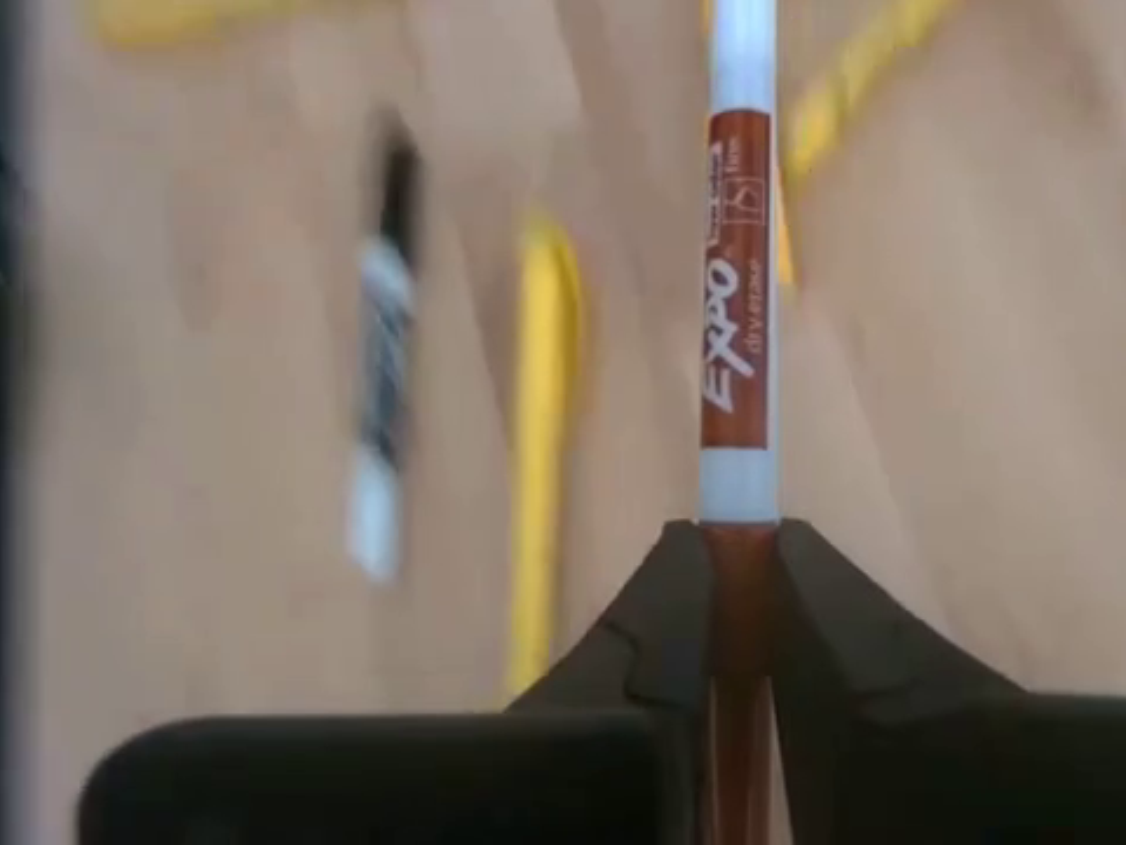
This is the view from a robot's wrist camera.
The real-world length of the red label comes to approximately 5 centimeters.
